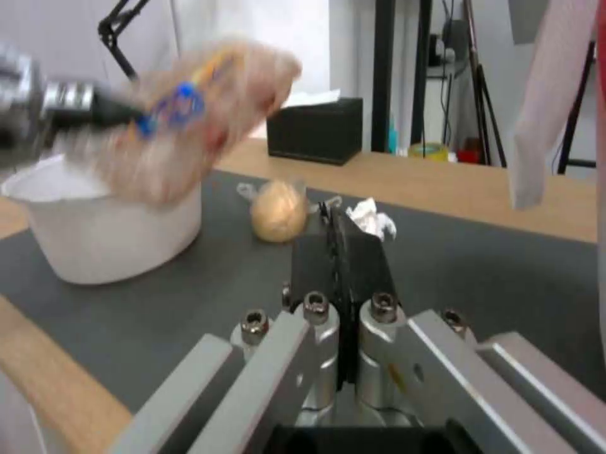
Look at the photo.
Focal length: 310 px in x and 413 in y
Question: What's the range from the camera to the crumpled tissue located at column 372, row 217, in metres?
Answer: 0.390m

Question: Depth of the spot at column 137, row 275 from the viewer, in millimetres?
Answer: 386mm

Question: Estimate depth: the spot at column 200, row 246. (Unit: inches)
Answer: 17.1in

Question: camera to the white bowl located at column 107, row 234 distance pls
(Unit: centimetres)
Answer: 33.4cm

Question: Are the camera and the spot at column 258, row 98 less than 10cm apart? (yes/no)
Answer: no

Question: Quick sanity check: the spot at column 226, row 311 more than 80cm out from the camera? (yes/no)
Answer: no

